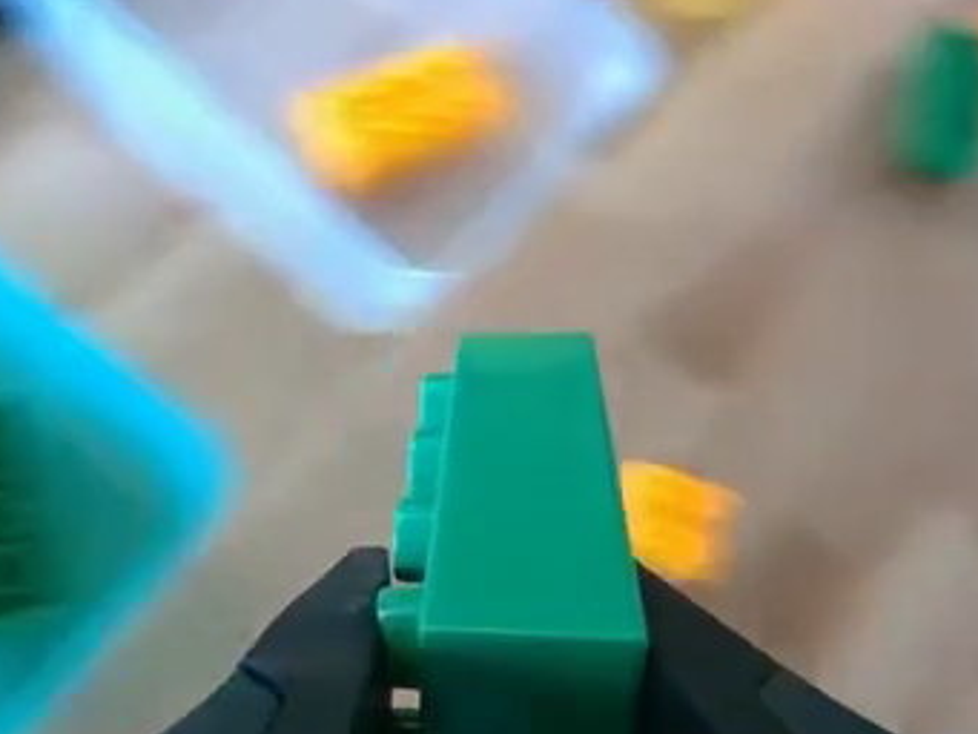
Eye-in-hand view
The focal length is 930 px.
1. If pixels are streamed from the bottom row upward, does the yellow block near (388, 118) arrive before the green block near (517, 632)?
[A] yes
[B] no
B
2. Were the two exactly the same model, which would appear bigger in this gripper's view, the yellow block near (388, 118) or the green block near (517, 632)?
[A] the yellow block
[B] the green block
B
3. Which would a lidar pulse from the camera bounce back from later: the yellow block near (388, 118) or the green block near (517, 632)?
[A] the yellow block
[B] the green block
A
